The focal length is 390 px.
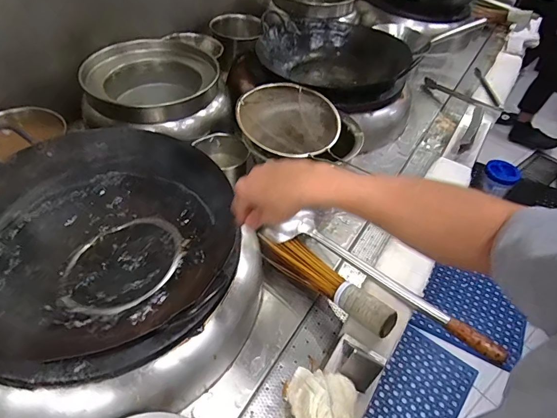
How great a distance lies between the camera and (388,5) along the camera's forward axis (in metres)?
1.51

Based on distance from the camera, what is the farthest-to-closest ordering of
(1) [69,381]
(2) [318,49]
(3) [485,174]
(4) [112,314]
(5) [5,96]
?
(3) [485,174] → (2) [318,49] → (5) [5,96] → (4) [112,314] → (1) [69,381]

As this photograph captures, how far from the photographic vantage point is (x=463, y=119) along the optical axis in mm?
1108

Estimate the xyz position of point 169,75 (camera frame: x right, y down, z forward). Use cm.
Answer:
(-28.2, -34.4, 101.5)

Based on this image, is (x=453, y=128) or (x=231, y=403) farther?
(x=453, y=128)

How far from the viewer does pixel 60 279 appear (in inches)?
24.75

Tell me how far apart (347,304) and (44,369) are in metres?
0.44

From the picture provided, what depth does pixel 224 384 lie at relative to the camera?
2.041 ft

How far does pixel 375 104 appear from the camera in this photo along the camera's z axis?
1.00m

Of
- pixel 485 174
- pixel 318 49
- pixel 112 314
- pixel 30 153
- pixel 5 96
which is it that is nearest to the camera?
pixel 112 314

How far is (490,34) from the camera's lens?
1.77 metres

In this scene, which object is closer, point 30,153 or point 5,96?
point 30,153

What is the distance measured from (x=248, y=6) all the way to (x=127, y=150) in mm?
1146

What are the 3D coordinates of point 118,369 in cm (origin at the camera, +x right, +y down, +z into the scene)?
(-21.2, 21.3, 51.9)

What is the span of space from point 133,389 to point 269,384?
21.2 centimetres

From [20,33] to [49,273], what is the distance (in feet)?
2.23

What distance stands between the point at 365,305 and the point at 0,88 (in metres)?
0.99

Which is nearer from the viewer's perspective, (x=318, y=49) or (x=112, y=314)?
(x=112, y=314)

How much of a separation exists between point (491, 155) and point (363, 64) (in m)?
1.65

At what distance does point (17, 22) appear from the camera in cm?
95.2

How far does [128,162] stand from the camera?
771 mm

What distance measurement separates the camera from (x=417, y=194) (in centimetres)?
41.0

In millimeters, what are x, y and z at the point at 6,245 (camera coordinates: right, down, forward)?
(-444, 59, 642)
